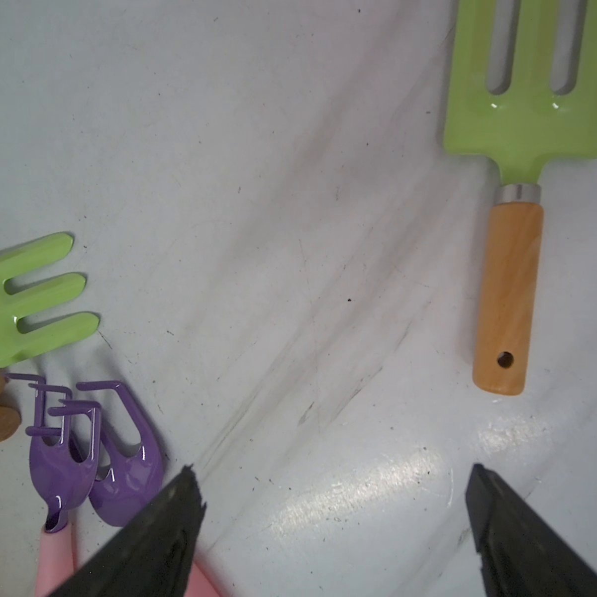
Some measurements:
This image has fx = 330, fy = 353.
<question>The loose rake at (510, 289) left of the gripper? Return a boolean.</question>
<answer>False</answer>
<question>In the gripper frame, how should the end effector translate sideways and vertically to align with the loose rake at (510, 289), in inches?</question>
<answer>3.0 right; 1.0 up</answer>
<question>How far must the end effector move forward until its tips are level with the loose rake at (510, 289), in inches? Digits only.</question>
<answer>2.8</answer>
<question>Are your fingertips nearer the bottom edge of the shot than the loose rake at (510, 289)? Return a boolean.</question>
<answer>True</answer>
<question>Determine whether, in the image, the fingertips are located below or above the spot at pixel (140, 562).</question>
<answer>Above</answer>
